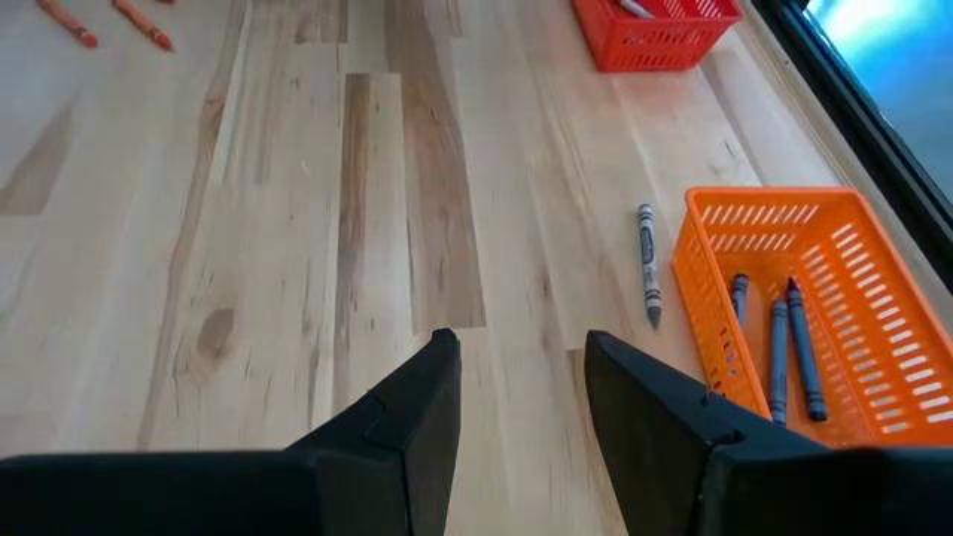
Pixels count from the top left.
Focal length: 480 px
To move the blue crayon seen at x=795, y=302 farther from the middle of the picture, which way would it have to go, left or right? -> right
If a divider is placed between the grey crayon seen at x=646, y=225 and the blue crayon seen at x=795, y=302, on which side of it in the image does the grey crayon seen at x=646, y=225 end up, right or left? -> left
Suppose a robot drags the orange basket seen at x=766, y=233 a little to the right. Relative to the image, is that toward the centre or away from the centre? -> away from the centre
